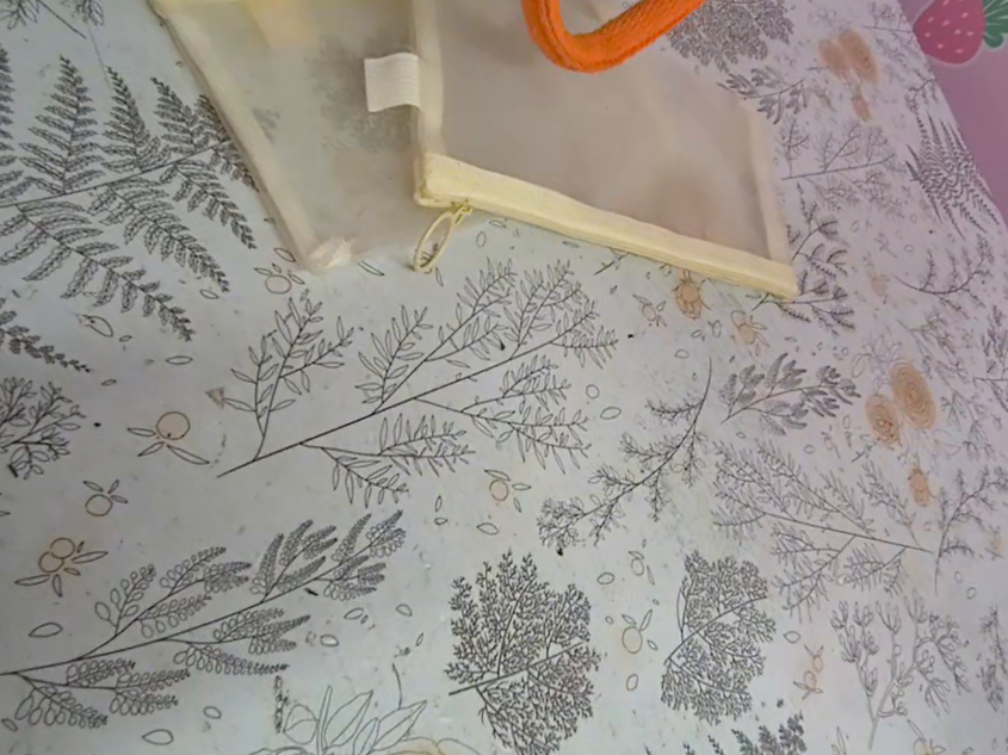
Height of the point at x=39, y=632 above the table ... 0.0 in.
